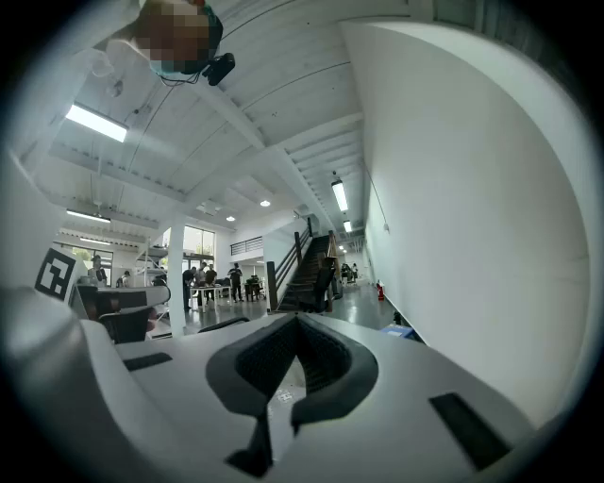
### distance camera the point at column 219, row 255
5.56 metres

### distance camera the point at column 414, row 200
0.86 metres

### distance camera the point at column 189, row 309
3.64 metres

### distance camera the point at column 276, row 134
1.52 metres

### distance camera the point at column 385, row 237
2.06 metres

